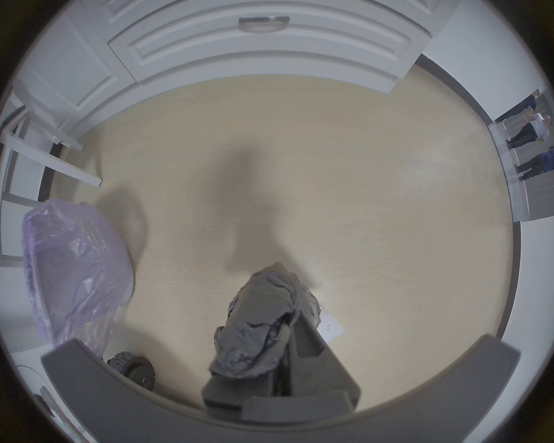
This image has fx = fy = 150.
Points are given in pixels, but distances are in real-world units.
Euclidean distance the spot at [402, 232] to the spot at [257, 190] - 33.6 centimetres
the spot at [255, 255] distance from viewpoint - 27.0 centimetres
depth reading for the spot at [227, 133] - 29.9 centimetres
